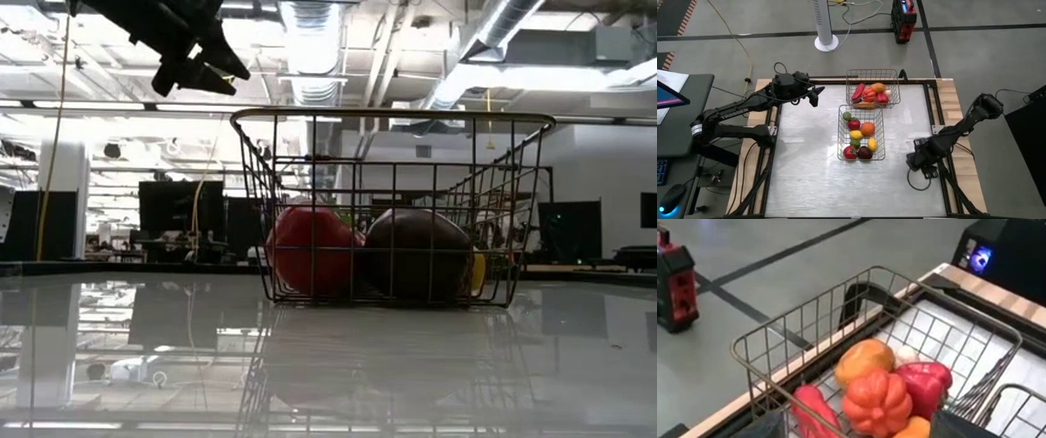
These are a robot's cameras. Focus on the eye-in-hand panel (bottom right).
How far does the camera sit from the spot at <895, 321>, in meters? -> approximately 0.655 m
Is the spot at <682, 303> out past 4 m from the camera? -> no
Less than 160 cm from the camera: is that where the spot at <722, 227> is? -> no
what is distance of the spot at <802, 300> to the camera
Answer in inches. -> approximately 85.1 in
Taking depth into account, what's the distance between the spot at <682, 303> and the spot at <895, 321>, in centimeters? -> approximately 134.5 cm
